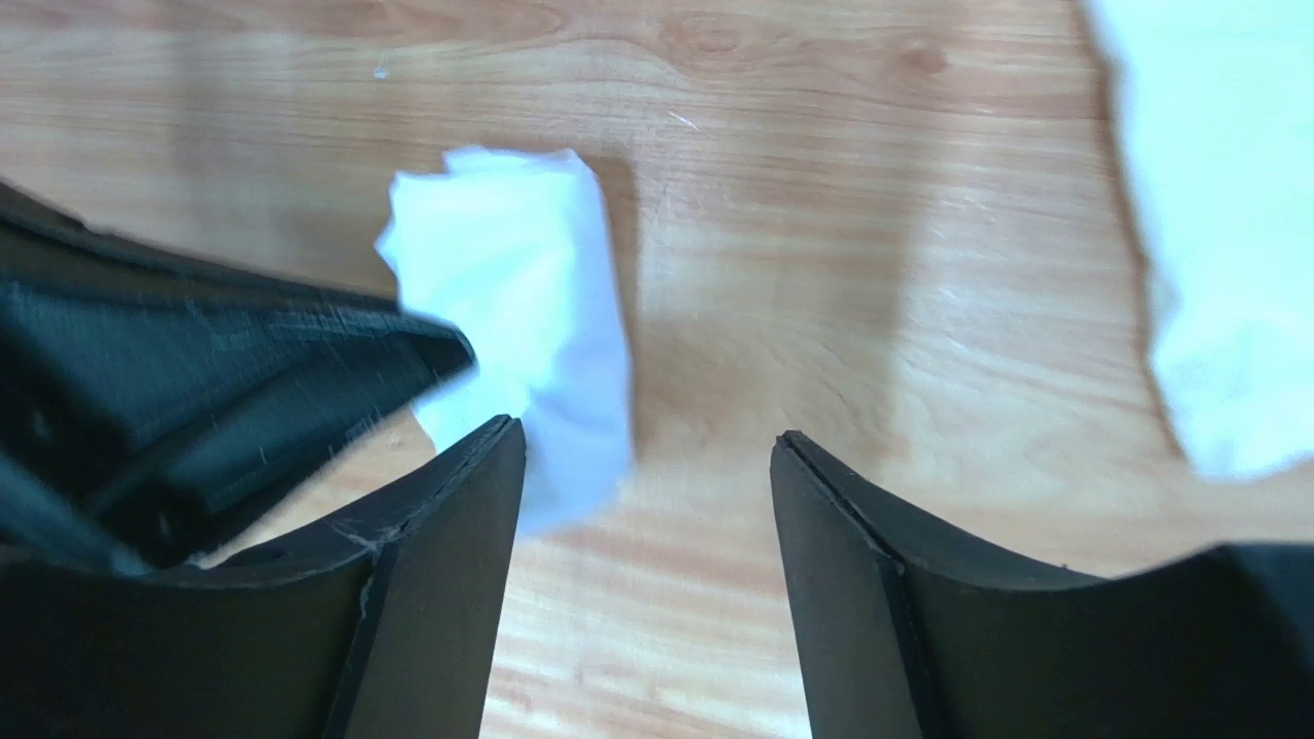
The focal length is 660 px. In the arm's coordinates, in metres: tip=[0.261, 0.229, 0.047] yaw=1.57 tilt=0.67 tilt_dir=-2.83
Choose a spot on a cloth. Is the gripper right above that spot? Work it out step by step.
Cloth: pixel (495, 242)
Spot straight below the gripper: (674, 402)
Error right in the picture ≈ -0.035 m
Error up in the picture ≈ 0.045 m
Picture right, in the arm's axes = (cos(yaw), sin(yaw)) = (cos(1.57), sin(1.57)) = (0.001, 1.000)
Picture up, in the arm's axes = (-sin(yaw), cos(yaw)) = (-1.000, 0.001)
Move = error right × picture right + error up × picture up = -0.035 × (0.001, 1.000) + 0.045 × (-1.000, 0.001) = (-0.045, -0.035) m
Target = tip + move = (0.261, 0.229) + (-0.045, -0.035) = (0.216, 0.194) m
Distance to move = √((-0.045)² + (-0.035)²) = 0.057 m
Lined up (within 0.02 m)? 0.057 ≥ 0.02, so no
